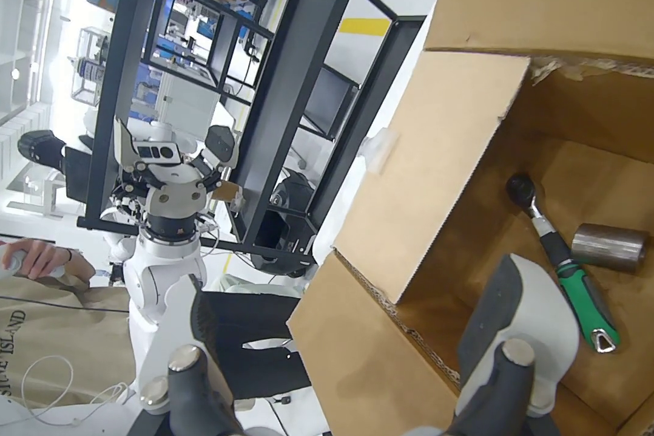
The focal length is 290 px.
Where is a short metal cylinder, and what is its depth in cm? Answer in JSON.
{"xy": [610, 246], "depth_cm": 24.3}
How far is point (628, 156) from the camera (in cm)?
26.3
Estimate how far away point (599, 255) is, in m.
0.25
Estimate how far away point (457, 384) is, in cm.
22.1
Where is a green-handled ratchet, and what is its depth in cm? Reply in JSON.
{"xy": [575, 283], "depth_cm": 27.0}
